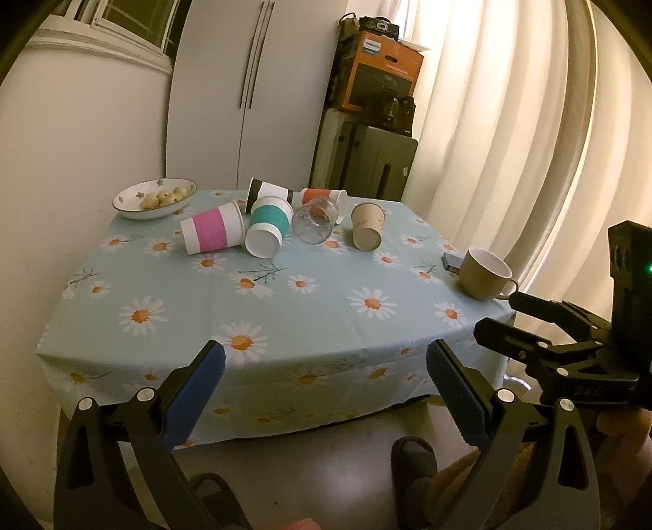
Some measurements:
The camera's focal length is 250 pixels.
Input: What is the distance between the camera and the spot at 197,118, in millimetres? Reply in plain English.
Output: The spot at 197,118 appears at a camera distance of 1191 millimetres.
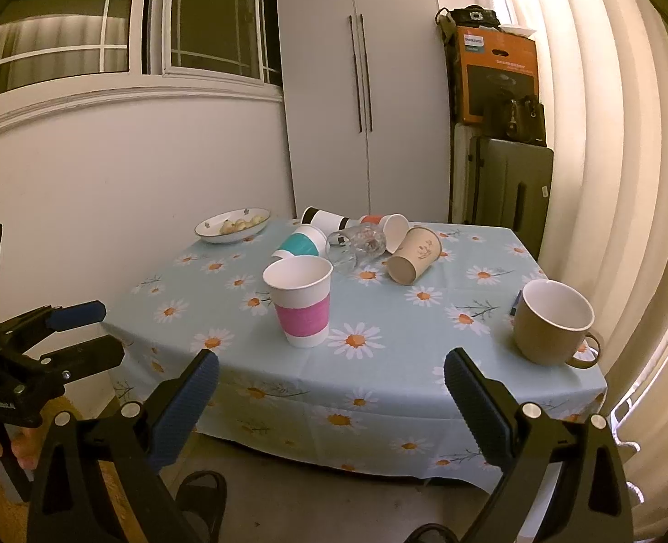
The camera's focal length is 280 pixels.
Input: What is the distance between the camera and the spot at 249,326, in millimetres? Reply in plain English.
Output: The spot at 249,326 appears at a camera distance of 364 millimetres.
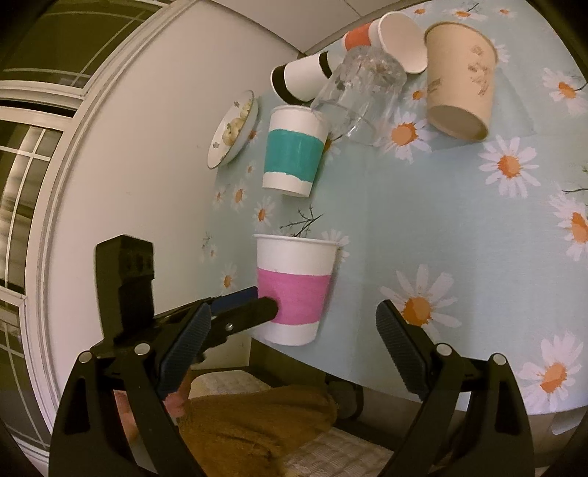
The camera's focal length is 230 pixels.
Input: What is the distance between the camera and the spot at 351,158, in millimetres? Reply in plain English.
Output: The spot at 351,158 appears at a camera distance of 220 millimetres.
